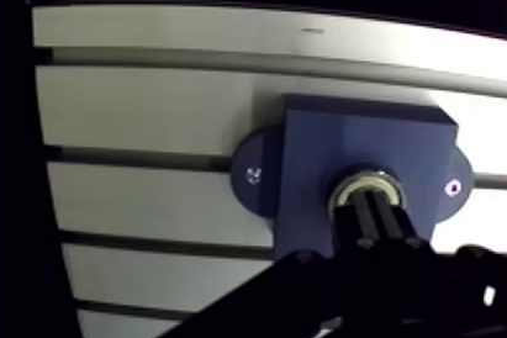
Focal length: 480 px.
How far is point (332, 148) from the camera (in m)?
0.20
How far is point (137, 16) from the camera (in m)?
0.19
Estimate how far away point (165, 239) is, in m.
0.25
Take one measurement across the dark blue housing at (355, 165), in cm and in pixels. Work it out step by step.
Actual size ≈ 10.3 cm
Opposite edges: (231, 189), (457, 146)
Size in pixels = √((457 - 231)² + (189 - 146)²) = 230 px
